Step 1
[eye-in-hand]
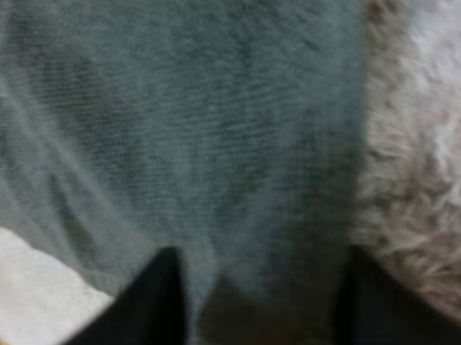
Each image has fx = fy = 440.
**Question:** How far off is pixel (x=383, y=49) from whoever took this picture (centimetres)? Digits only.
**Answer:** 8.8

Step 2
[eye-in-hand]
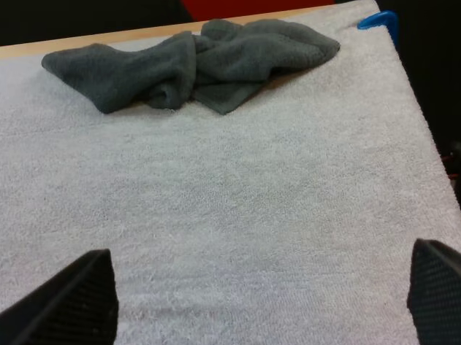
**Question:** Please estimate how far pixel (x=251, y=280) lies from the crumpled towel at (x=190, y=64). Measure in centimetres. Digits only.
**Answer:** 28.1

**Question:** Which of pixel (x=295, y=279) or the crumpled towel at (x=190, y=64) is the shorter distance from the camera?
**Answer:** pixel (x=295, y=279)

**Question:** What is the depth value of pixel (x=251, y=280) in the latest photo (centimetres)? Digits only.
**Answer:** 36.2

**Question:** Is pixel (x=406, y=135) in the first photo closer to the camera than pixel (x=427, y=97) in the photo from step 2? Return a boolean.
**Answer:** true

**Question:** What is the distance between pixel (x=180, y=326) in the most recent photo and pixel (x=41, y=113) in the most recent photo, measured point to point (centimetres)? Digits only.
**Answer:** 36.9

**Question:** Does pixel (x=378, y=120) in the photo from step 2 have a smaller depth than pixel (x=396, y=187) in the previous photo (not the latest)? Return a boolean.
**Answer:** false

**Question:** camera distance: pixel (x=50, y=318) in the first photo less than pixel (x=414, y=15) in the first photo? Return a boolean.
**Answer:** false

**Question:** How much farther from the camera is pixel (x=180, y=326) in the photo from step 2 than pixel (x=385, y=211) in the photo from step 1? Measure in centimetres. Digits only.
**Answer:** 24.6

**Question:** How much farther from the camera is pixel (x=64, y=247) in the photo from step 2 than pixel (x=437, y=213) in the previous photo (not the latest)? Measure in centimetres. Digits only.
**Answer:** 32.7

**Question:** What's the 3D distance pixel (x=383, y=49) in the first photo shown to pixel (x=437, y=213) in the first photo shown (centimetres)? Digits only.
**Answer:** 3.5

